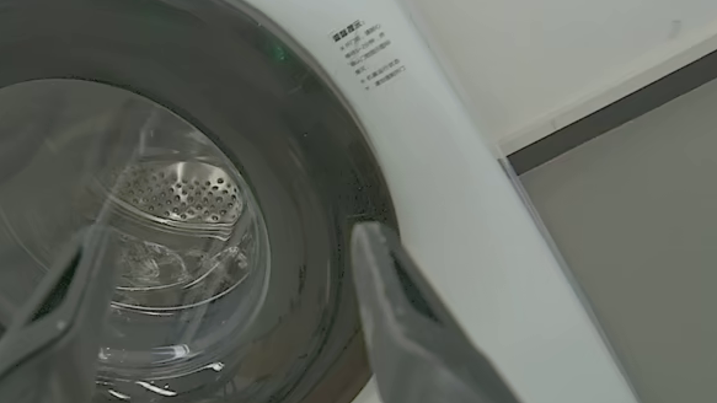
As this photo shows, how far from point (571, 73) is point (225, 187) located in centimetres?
70.5

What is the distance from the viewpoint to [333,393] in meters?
0.512

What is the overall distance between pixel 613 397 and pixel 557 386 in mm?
50

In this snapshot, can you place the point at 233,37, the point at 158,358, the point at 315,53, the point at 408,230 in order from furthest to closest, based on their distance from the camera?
the point at 158,358
the point at 408,230
the point at 315,53
the point at 233,37

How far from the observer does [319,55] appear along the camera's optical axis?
0.410 m

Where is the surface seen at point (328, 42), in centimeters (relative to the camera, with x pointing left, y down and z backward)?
(2.1, -10.5, -40.6)

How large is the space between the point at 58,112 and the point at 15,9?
112 millimetres

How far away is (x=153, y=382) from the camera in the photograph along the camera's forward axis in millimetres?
566

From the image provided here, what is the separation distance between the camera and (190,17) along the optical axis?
0.353 m

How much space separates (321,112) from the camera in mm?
389

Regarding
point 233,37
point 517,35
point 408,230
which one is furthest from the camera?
point 517,35

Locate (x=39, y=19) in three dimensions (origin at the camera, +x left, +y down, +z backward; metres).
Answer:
(0.203, -0.119, -0.359)

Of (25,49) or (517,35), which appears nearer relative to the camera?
(25,49)

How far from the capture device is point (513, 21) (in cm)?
99.2

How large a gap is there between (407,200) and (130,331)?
0.318 metres

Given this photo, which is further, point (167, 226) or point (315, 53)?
point (167, 226)

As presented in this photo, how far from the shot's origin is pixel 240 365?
0.534m

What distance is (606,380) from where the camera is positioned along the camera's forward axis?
565mm

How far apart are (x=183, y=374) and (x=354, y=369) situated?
17.8cm

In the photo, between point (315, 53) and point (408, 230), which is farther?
point (408, 230)

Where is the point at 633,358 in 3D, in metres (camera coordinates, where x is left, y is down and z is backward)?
(-0.299, 0.174, -0.745)

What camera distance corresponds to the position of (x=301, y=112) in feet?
1.276

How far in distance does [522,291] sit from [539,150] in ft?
2.071
